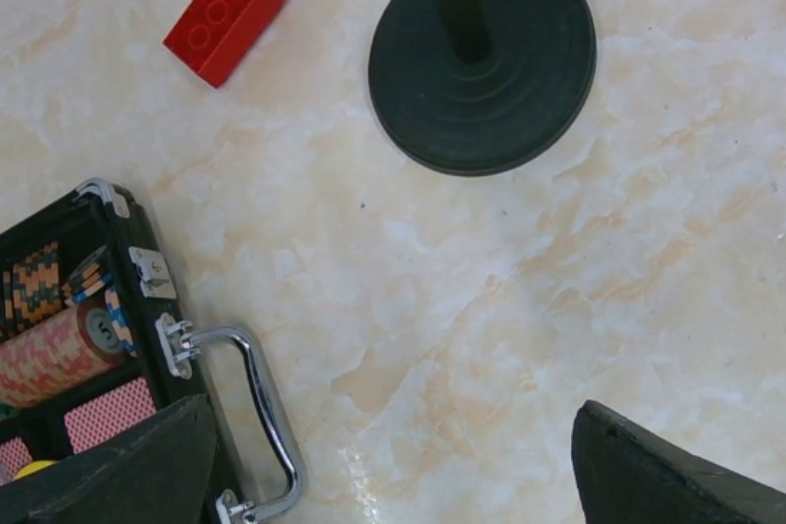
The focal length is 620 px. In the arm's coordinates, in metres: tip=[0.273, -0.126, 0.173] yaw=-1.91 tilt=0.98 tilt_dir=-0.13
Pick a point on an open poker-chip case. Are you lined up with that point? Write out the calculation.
Open poker-chip case: at (0, 358)
Going straight down, the gripper lands at: (482, 401)
Gap right in the picture ≈ -0.250 m
Gap up in the picture ≈ 0.021 m
Picture right, in the arm's axes = (cos(yaw), sin(yaw)) = (cos(-1.91), sin(-1.91)) = (-0.333, -0.943)
Picture up, in the arm's axes = (-sin(yaw), cos(yaw)) = (0.943, -0.333)
Move = gap right × picture right + gap up × picture up = -0.250 × (-0.333, -0.943) + 0.021 × (0.943, -0.333) = (0.103, 0.229) m
Goal = tip + move = (0.273, -0.126) + (0.103, 0.229) = (0.376, 0.103) m
Length of the move = √(0.103² + 0.229²) = 0.251 m
Lined up (within 0.02 m)? 0.251 ≥ 0.02, so no
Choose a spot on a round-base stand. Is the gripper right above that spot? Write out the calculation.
Round-base stand: at (480, 57)
Going straight down, the gripper lands at: (482, 401)
Gap right in the picture ≈ 0.004 m
Gap up in the picture ≈ 0.159 m
Picture right, in the arm's axes = (cos(yaw), sin(yaw)) = (cos(-1.91), sin(-1.91)) = (-0.333, -0.943)
Picture up, in the arm's axes = (-sin(yaw), cos(yaw)) = (0.943, -0.333)
Move = gap right × picture right + gap up × picture up = 0.004 × (-0.333, -0.943) + 0.159 × (0.943, -0.333) = (0.149, -0.057) m
Goal = tip + move = (0.273, -0.126) + (0.149, -0.057) = (0.422, -0.183) m
Length of the move = √(0.149² + (-0.057)²) = 0.160 m
Lined up (within 0.02 m)? 0.160 ≥ 0.02, so no
